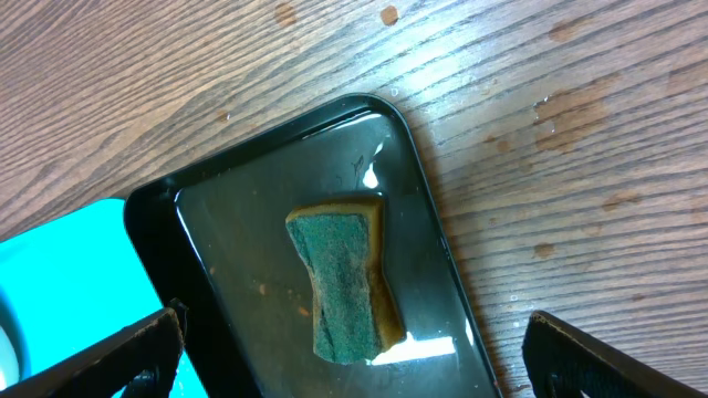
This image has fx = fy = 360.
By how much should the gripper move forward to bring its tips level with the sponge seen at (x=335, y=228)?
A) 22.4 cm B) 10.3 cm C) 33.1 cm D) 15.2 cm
B

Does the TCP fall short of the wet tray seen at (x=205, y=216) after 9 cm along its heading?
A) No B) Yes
B

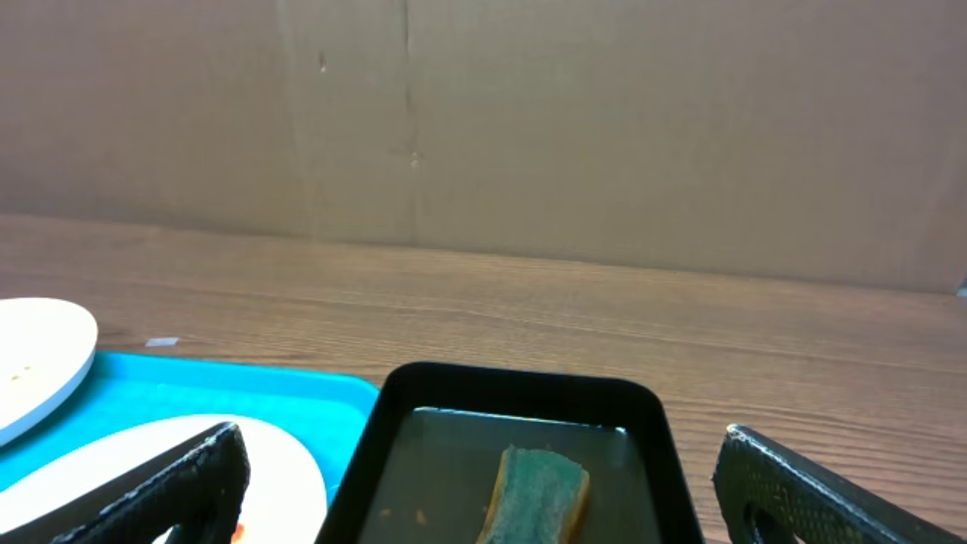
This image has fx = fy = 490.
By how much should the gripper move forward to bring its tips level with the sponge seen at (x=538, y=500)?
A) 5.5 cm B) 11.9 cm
B

